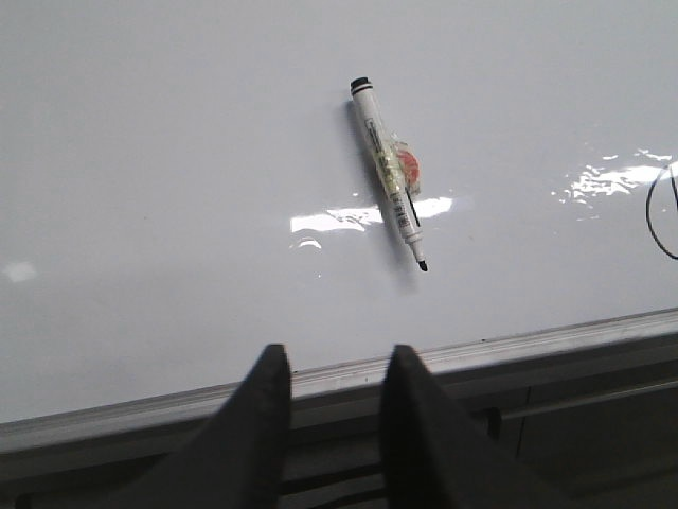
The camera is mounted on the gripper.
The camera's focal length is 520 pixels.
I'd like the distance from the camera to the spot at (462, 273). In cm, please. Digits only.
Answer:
38.0
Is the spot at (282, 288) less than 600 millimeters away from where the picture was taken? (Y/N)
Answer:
Y.
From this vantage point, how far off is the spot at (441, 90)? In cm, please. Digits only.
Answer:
38.3
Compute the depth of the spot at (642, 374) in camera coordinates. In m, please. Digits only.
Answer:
0.480
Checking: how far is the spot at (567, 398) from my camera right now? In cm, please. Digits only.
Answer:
47.7
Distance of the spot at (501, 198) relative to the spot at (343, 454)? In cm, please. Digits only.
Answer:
25.0
